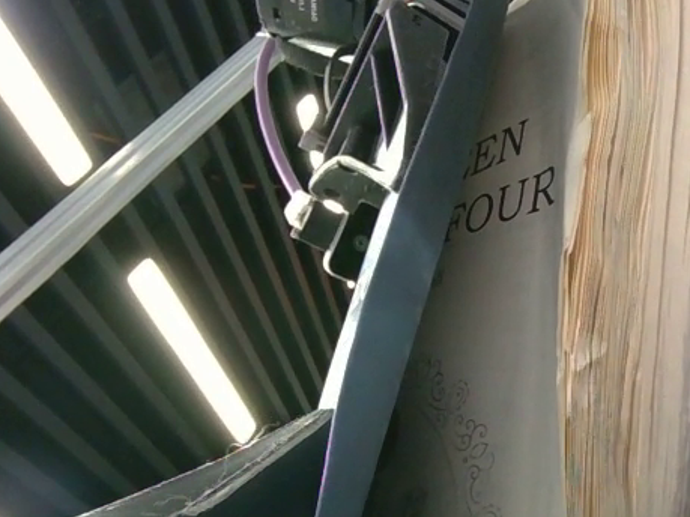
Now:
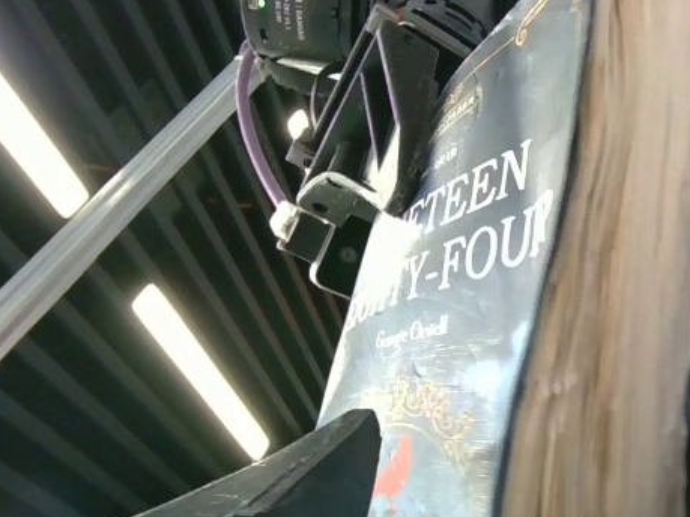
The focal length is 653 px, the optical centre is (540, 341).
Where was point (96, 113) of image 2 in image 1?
[105, 83]
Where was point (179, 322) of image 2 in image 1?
[175, 300]
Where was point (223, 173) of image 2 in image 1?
[228, 151]
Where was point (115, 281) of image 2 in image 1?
[112, 255]
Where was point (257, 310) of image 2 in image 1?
[253, 292]
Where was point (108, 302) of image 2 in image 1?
[105, 275]
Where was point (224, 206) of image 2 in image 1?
[227, 185]
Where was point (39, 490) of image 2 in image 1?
[20, 460]
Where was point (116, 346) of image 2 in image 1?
[108, 319]
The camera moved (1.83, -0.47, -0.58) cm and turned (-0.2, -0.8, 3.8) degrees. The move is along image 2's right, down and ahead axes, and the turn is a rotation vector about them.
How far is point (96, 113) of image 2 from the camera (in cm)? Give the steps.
In image 1: (105, 83)
Lens distortion: small
With the camera's turn undone = (105, 83) rotated by (0.2, 0.8, -3.8) degrees = (101, 112)
Disparity in x = 101 - 96 = 5 px, too small to triangulate
Depth ≈ 209.5 cm
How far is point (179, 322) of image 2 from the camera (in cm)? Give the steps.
In image 1: (175, 300)
Lens distortion: small
With the camera's turn undone = (175, 300) rotated by (0.2, 0.8, -3.8) degrees = (185, 322)
Disparity in x = 185 - 179 = 6 px, too small to triangulate
Depth ≈ 262.2 cm
